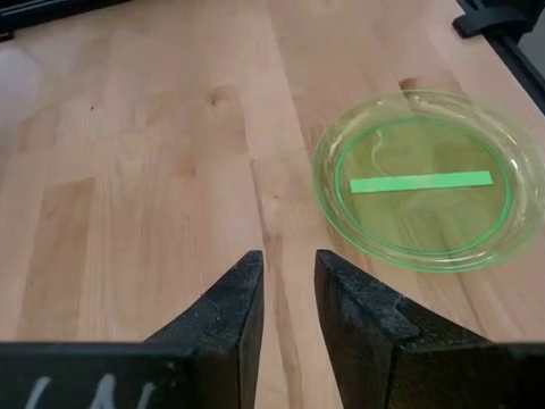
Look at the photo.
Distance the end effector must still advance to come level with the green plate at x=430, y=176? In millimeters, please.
165 mm more.

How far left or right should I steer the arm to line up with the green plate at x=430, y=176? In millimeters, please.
My estimate is 118 mm to the right.

